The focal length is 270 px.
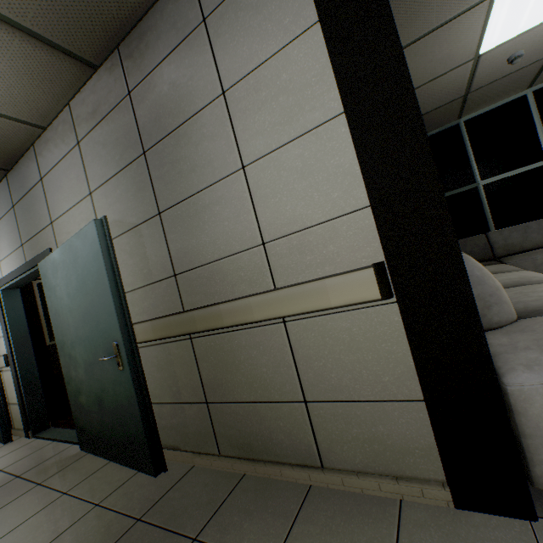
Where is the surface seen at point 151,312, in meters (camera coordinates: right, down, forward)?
(-0.99, 0.34, 2.23)

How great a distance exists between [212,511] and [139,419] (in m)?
0.85

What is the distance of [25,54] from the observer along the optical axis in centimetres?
199

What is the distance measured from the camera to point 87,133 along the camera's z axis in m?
2.42

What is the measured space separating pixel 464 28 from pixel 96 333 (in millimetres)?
4712

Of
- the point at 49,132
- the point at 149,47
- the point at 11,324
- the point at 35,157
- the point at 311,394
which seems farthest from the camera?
the point at 11,324

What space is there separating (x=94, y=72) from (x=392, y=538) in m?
3.65

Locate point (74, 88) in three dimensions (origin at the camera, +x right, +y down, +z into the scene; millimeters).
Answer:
(-1717, -1592, 2363)

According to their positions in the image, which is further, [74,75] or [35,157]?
[35,157]

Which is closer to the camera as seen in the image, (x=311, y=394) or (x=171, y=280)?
(x=311, y=394)

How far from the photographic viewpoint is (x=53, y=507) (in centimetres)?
204

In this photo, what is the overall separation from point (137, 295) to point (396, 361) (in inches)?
79.0

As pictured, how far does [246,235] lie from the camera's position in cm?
171

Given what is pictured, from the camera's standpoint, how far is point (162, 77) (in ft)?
6.31

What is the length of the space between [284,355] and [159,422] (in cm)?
144

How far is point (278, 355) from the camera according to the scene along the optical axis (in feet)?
5.49

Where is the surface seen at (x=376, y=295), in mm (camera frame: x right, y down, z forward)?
(509, 118, 1319)

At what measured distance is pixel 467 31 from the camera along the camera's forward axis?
9.53 feet

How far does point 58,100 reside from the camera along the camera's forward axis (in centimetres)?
244

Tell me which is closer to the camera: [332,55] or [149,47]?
[332,55]

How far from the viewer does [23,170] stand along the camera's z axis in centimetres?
310

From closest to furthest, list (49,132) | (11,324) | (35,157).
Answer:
(49,132)
(35,157)
(11,324)

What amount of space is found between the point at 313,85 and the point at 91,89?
209cm
